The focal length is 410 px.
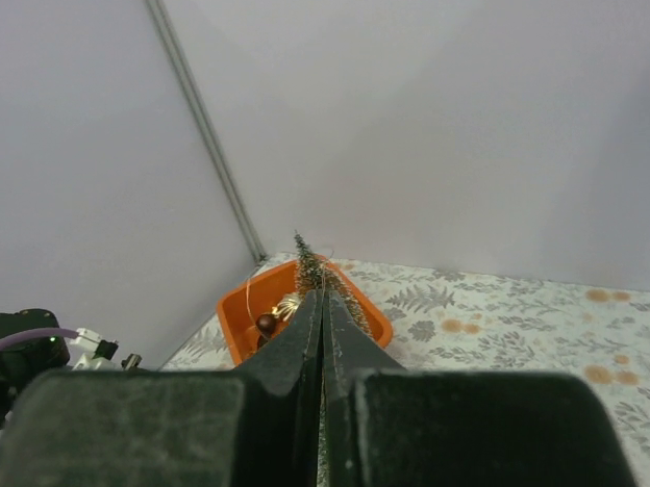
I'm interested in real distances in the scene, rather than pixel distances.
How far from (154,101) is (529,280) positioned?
96.7 centimetres

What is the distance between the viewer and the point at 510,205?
82.0 cm

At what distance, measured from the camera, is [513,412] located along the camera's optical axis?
31mm

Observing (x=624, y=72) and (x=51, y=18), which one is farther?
(x=51, y=18)

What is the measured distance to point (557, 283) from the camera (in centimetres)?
86.2

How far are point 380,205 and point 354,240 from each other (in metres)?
0.15

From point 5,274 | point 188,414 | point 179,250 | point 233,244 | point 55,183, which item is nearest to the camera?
point 188,414

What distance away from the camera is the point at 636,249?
74.8 centimetres

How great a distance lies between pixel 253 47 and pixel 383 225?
50.6 cm

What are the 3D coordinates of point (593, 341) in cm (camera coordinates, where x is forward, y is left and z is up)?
(72.2, -48.2, -17.7)

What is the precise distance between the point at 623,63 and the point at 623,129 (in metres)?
0.10

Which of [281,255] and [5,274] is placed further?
[281,255]

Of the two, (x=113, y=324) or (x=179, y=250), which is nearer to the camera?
(x=113, y=324)

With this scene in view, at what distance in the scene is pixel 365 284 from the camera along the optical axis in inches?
40.73

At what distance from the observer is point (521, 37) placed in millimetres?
649

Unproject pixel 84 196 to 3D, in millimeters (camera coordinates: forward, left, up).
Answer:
(869, 514, 102)

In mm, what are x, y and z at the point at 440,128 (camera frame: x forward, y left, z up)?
(801, -226, 226)

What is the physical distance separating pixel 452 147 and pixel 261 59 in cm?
46.1

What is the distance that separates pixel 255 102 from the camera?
3.233 ft

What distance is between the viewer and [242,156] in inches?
43.83

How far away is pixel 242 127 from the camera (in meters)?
1.05

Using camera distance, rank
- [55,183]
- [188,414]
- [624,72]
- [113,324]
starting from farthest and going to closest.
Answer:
[113,324], [55,183], [624,72], [188,414]

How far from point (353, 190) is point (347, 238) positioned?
0.16 m
